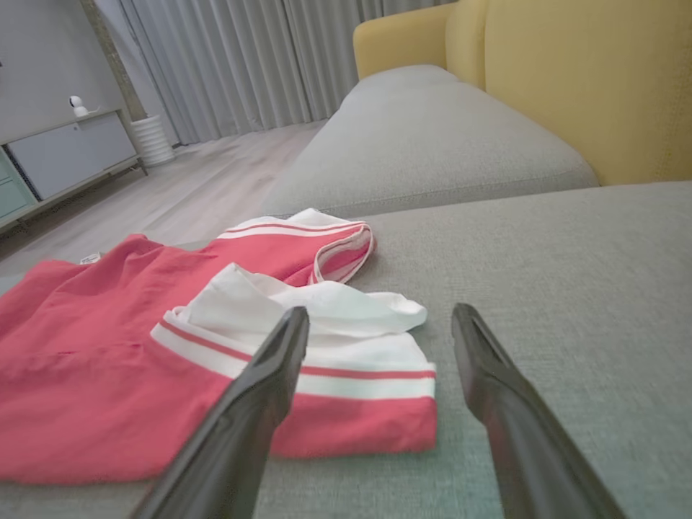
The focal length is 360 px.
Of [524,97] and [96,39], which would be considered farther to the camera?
[96,39]

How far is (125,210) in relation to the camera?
2.144m

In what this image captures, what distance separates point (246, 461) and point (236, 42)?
155.75 inches

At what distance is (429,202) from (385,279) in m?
0.308

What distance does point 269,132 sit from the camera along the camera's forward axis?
3.498m

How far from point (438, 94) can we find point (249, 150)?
6.928 ft

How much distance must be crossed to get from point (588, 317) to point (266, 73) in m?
3.792

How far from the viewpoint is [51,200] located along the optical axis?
2.118 metres

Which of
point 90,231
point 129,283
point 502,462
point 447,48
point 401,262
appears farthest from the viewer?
point 447,48

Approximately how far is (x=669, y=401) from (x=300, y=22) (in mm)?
3758

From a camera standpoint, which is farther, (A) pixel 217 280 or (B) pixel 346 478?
(A) pixel 217 280

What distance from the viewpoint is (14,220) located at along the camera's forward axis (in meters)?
1.998

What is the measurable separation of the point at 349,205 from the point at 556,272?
0.370 meters

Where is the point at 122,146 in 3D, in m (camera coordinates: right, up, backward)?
(-1.588, 0.801, -2.711)

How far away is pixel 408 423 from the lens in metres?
0.143

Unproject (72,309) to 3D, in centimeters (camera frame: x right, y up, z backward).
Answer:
(-21.9, -4.1, -29.5)

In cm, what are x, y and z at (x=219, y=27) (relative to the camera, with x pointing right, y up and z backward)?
(-109.7, 202.5, -331.7)

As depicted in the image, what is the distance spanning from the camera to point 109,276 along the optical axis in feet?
1.084

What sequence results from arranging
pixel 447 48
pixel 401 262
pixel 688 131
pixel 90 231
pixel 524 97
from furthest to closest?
pixel 447 48 → pixel 90 231 → pixel 524 97 → pixel 688 131 → pixel 401 262

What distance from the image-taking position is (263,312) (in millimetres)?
194

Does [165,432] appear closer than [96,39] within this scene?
Yes

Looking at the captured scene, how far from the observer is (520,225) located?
0.976ft

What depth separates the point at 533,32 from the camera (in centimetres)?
80.0
